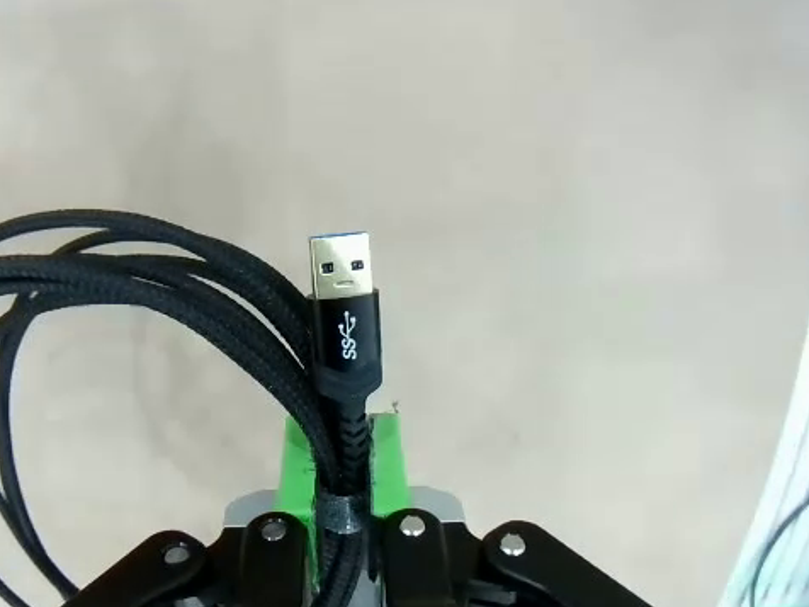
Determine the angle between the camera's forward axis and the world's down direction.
16 degrees
